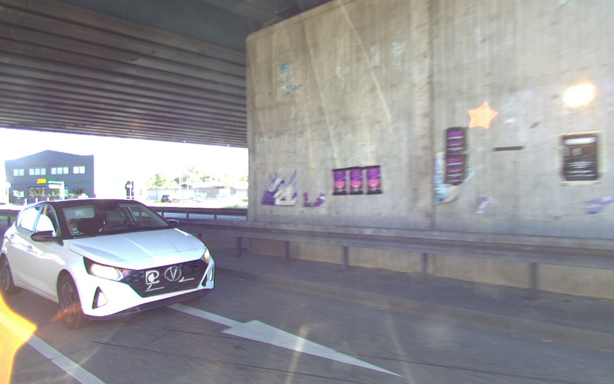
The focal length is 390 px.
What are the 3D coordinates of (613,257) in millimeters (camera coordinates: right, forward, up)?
(3006, 3978, -626)

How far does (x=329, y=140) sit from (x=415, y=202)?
1.94 m

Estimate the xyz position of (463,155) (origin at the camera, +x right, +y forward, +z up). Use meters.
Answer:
(2.26, 5.77, 0.51)

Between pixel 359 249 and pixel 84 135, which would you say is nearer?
pixel 359 249

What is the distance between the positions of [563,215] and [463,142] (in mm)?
1544

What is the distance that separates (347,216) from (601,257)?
369 cm

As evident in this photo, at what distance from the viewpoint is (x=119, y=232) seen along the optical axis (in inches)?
206

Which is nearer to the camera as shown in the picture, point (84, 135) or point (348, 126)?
point (348, 126)

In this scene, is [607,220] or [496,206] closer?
[607,220]

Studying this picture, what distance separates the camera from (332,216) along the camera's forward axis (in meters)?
7.18

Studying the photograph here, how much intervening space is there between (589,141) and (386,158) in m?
2.67

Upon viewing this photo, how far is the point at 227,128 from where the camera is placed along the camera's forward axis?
2124 cm

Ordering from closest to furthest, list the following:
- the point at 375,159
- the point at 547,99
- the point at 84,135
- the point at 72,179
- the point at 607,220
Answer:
the point at 607,220
the point at 547,99
the point at 375,159
the point at 84,135
the point at 72,179

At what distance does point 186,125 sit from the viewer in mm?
20728

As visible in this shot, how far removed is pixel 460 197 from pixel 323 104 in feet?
9.71

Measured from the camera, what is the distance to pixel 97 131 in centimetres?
2146

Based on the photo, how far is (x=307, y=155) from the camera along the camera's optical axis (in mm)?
7512

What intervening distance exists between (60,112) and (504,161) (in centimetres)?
1763

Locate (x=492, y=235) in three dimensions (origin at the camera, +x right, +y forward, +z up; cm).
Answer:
(214, 464, -49)

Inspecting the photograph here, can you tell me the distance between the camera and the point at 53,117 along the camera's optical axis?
17.6 metres

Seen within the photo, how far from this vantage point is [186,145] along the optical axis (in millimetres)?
27356

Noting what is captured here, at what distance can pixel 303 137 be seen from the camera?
7.60 metres

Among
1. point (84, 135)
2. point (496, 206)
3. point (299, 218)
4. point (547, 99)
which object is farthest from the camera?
point (84, 135)
